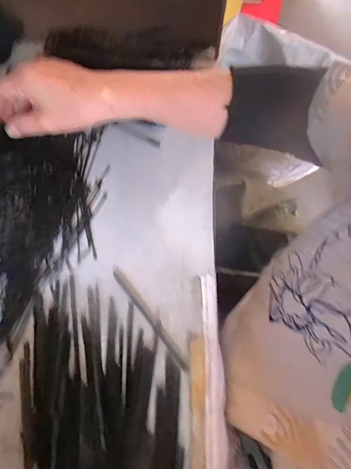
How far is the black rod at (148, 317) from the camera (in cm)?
25.3
